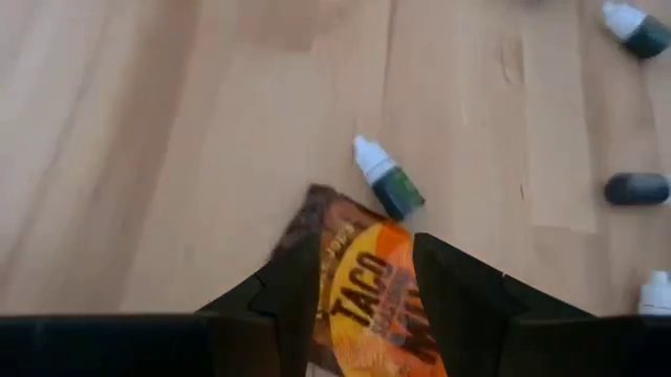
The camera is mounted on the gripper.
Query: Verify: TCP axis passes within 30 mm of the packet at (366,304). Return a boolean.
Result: false
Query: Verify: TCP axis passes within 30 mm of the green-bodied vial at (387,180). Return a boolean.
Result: true
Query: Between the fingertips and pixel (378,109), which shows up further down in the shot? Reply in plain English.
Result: In the shot, the fingertips appear further down.
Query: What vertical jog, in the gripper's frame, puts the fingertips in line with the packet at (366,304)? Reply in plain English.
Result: The up/down offset of the packet at (366,304) from the tool axis, in gripper coordinates, is 5.0 cm down.
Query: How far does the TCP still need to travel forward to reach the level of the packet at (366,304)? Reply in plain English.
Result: The gripper's remaining advance to be level with the packet at (366,304) is 3.6 cm.
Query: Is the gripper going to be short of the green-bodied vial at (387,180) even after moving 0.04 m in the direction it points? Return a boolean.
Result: true
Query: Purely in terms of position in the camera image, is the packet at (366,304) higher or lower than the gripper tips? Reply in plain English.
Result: The packet at (366,304) is lower in the camera image.
